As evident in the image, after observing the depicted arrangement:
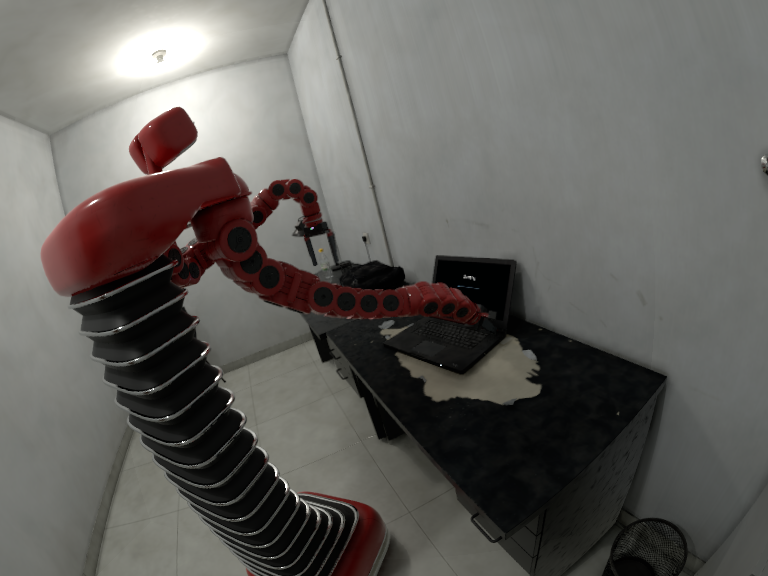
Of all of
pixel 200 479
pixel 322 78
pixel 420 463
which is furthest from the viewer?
pixel 322 78

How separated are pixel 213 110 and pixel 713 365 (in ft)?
11.612

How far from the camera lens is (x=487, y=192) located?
1156mm

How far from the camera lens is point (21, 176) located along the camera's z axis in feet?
4.755

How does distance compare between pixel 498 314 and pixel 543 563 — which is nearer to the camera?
pixel 543 563

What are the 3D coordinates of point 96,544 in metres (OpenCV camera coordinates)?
(-1.678, 1.497, 1.100)

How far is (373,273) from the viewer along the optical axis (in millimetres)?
1920

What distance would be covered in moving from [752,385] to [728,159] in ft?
1.664

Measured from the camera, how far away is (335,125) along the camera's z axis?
7.352 ft

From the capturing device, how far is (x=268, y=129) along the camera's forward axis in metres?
2.795

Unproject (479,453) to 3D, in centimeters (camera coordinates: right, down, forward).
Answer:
(21.5, 37.2, 69.5)

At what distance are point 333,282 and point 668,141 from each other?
2060 mm

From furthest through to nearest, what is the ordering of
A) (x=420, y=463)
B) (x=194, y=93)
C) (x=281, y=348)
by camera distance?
(x=281, y=348), (x=194, y=93), (x=420, y=463)

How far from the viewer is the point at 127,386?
54.9 cm

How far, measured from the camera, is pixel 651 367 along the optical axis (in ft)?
2.409

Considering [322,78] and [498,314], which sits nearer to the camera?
[498,314]

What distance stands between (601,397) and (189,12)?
2778 millimetres

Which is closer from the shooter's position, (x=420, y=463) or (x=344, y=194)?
(x=420, y=463)

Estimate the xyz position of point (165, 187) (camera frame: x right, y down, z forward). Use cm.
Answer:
(-36.1, -16.6, 47.5)

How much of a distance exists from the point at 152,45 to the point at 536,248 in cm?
268.5

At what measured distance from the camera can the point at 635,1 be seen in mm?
410

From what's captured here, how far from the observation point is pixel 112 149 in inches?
87.61

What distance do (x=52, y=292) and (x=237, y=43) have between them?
2430mm
